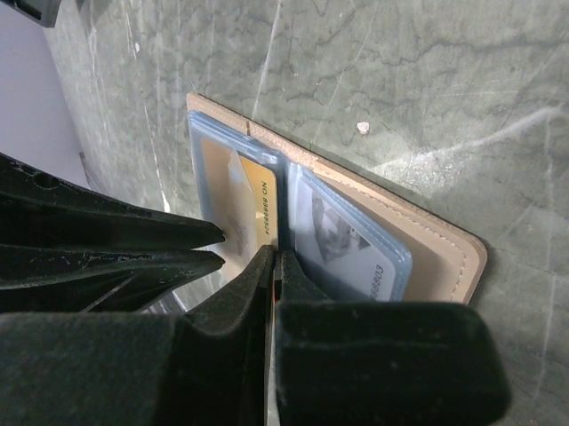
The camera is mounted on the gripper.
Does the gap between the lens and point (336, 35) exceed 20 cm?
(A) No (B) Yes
A
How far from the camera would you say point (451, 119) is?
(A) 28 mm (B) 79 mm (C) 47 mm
B
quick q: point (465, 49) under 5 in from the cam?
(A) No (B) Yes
B
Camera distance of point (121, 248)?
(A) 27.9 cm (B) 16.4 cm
B
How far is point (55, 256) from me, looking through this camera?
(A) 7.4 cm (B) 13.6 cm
B
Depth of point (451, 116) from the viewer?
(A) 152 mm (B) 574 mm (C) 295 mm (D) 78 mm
D
